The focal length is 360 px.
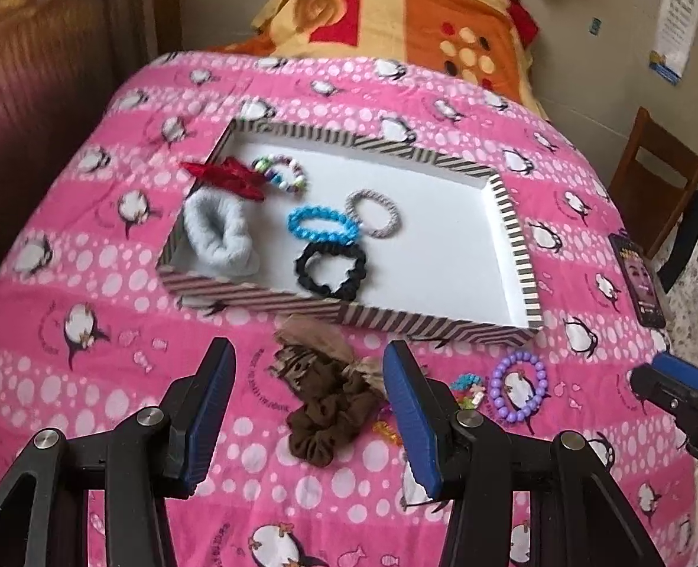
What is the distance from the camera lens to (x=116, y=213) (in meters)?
0.308

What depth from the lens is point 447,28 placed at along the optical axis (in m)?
0.550

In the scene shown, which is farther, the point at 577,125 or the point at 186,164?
the point at 577,125

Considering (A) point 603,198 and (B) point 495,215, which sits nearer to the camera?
(B) point 495,215

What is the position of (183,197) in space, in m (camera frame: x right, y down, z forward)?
(-0.170, -0.089, 0.342)

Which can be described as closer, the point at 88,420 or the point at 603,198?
the point at 88,420

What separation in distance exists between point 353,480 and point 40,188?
63.4 centimetres

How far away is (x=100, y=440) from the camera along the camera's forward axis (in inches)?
2.62

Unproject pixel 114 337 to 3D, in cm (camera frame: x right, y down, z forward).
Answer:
(-18.5, 4.6, 24.6)

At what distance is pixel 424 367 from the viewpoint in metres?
0.286

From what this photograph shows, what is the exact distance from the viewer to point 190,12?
636 mm

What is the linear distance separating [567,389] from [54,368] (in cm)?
46.2

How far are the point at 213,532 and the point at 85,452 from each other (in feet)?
0.590

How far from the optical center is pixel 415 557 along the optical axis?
0.203 metres

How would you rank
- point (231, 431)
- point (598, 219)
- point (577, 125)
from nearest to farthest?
point (231, 431)
point (598, 219)
point (577, 125)

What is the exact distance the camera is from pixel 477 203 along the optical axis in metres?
0.428

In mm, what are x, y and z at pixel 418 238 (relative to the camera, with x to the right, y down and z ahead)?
(72, -46, 372)

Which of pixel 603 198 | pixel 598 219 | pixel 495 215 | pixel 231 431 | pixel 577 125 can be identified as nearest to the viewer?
pixel 231 431

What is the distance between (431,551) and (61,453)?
250mm

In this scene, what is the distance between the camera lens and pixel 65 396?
208mm

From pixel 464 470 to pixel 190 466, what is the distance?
0.059 metres

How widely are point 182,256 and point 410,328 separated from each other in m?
0.202

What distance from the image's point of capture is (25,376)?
0.662 feet
